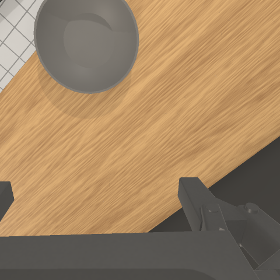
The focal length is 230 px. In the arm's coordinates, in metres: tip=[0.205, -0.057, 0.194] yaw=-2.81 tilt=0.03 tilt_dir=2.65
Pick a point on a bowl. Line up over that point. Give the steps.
Bowl: pixel (86, 42)
Where the gripper would land: (105, 91)
Offset right in the image ~ -0.026 m
Offset up in the image ~ 0.063 m
Image right, in the arm's axes = (cos(yaw), sin(yaw)) = (cos(-2.81), sin(-2.81)) = (-0.946, -0.326)
Image up, in the arm's axes = (-sin(yaw), cos(yaw)) = (0.326, -0.946)
Move = offset right * image right + offset up * image up = -0.026 * (-0.946, -0.326) + 0.063 * (0.326, -0.946) = (0.045, -0.051) m
Target = tip + move = (0.205, -0.057) + (0.045, -0.051) = (0.250, -0.108) m
Distance to move = sqrt(0.045**2 + (-0.051)**2) = 0.068 m
Already lined up (within 0.02 m)? 0.068 >= 0.02, so no
